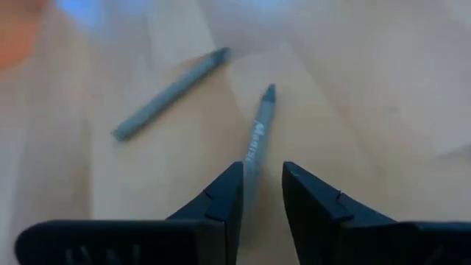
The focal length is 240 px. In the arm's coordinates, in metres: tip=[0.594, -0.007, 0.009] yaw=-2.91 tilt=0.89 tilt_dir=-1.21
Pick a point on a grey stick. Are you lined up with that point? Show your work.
Grey stick: at (250, 156)
Going straight down, the gripper lands at: (259, 176)
Gap right in the image ≈ -0.004 m
Gap up in the image ≈ 0.010 m
Image right, in the arm's axes = (cos(yaw), sin(yaw)) = (cos(-2.91), sin(-2.91)) = (-0.973, -0.230)
Image up, in the arm's axes = (-sin(yaw), cos(yaw)) = (0.230, -0.973)
Move = gap right × image right + gap up × image up = -0.004 × (-0.973, -0.230) + 0.010 × (0.230, -0.973) = (0.006, -0.009) m
Target = tip + move = (0.594, -0.007) + (0.006, -0.009) = (0.600, -0.016) m
Length of the move = √(0.006² + (-0.009)²) = 0.011 m
Lined up (within 0.02 m)? 0.011 < 0.02, so yes
